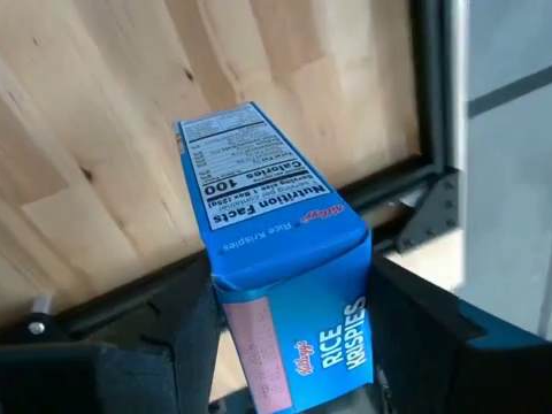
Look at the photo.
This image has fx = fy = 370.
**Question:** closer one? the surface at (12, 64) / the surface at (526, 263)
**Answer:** the surface at (12, 64)

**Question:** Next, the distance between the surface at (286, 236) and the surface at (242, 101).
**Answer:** about 158 mm

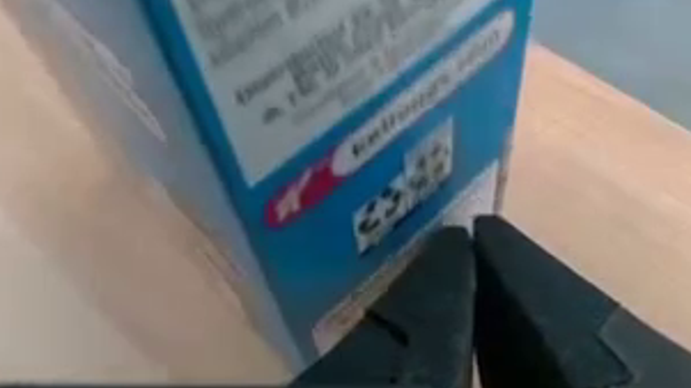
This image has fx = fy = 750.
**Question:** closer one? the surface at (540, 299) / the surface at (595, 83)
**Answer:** the surface at (540, 299)

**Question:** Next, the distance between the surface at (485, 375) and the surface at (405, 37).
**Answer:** about 43 mm

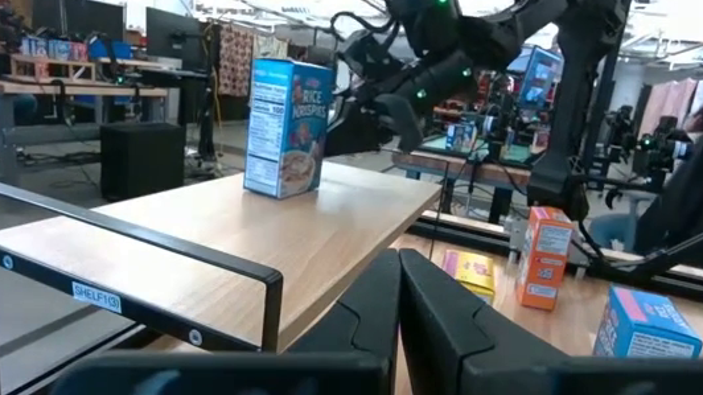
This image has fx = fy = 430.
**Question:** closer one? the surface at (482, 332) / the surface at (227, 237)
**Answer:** the surface at (482, 332)

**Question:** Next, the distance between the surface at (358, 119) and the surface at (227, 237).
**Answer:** about 202 mm

